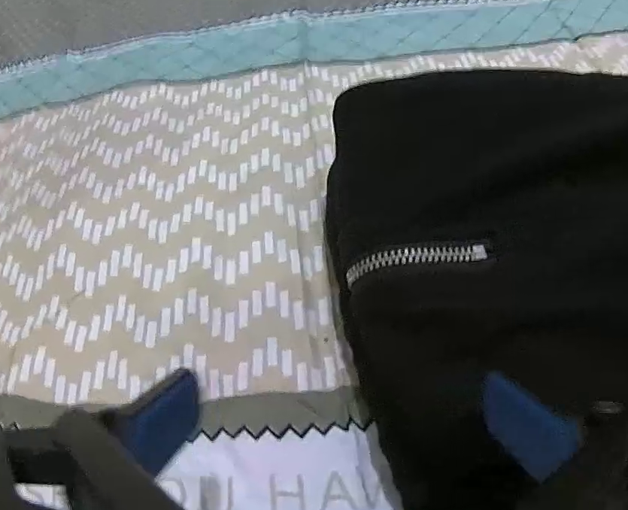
- Distance of the patterned bedspread near (74,242) relative to the spot at pixel (339,455)?
- Roughly 20.0 centimeters.
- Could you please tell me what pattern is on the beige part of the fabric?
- Zigzag rows of white dashes
- Could you estimate how much farther the patterned bedspread near (74,242) is from the camera than the black pants near (570,257)?
- I'd say 11.2 centimeters.
- The spot at pixel (453,51) and the spot at pixel (203,249): distance?
- Estimated: 25.7 centimeters.
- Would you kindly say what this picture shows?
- A black garment with a metal zipper lies on a patterned bedspread, with the blue-tipped fingers of a gripper at the bottom.
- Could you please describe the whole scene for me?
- A black piece of clothing with a silver zipper lies on the right side of a patchwork-style fabric cover. The cover has beige, teal, grey and white sections, with some pale lettering on the white part. Two dark gripper fingers with blue pads reach in from the bottom of the view.
- Looking at this photo, what's the depth of the silver zipper near (416,257)?
- The depth is 21.0 centimeters.
